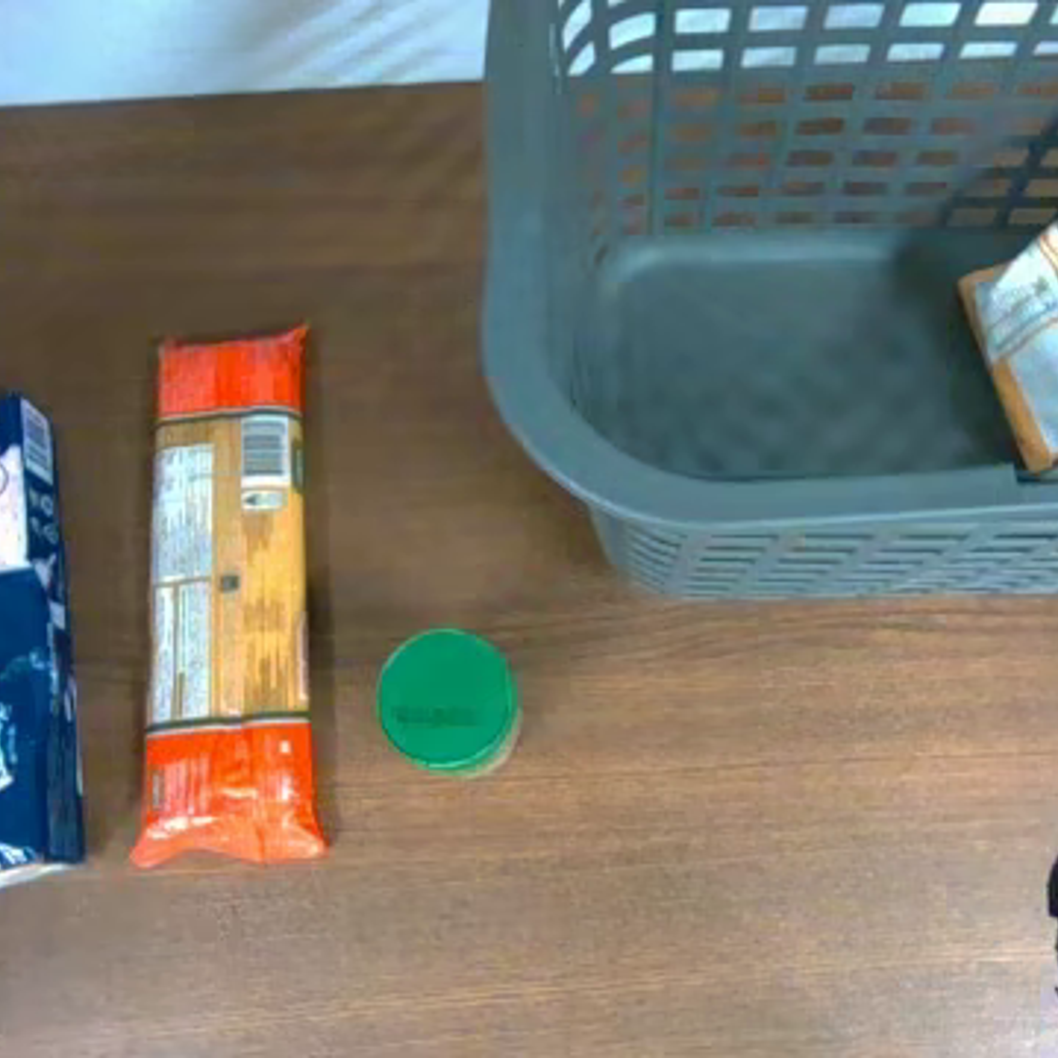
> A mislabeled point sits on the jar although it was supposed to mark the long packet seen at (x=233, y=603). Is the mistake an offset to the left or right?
right
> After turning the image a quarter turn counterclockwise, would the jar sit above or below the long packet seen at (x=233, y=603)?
above
